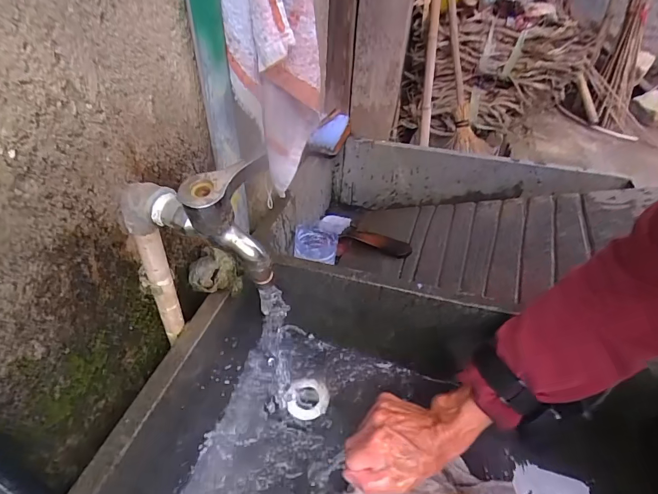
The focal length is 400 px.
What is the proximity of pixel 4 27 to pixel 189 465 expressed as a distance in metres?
0.445

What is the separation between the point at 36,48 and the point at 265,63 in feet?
0.718

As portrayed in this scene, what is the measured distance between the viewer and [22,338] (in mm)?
269

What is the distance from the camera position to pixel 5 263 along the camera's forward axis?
0.245m

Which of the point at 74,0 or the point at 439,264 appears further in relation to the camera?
the point at 439,264

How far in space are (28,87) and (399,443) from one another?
0.405 m

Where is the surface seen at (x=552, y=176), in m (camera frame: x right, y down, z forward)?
(0.393, -0.124, 0.705)

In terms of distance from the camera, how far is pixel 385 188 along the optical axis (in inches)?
32.83

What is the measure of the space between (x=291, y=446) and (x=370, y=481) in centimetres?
12.7

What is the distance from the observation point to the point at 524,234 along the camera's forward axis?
61.8cm

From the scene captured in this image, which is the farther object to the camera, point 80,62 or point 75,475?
point 75,475

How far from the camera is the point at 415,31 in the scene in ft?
6.505

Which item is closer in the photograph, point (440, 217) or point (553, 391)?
point (553, 391)

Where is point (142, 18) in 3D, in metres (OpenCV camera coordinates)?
(-0.143, -0.175, 0.307)

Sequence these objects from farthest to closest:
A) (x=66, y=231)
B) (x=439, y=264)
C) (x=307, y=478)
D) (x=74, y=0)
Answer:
(x=439, y=264) > (x=307, y=478) > (x=66, y=231) > (x=74, y=0)

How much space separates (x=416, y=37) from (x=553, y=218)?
1.710 meters

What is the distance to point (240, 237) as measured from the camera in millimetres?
277

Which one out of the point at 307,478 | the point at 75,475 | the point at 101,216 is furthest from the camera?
the point at 307,478

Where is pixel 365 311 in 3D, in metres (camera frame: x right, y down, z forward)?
(0.048, 0.085, 0.525)

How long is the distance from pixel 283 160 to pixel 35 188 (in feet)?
0.975

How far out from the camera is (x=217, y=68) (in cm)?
39.6

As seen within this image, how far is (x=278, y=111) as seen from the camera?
45.9cm

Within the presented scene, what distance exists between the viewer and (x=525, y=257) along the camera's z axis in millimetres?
572
